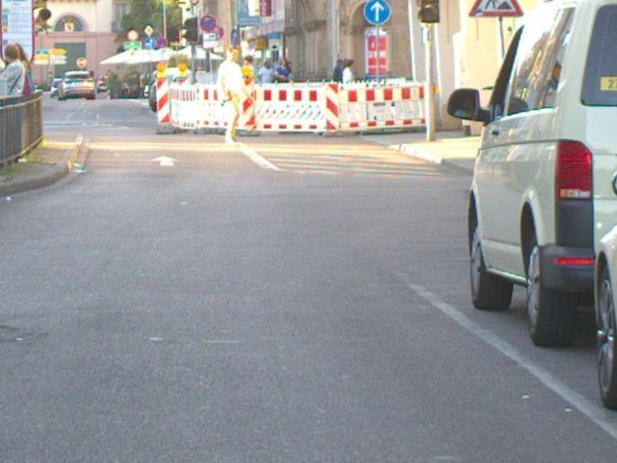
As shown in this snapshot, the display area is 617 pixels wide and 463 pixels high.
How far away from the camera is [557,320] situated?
17799 mm

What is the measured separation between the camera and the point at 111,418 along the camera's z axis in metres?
14.0

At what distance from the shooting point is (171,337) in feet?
59.6

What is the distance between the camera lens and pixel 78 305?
20.7 meters

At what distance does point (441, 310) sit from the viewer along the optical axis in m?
20.6
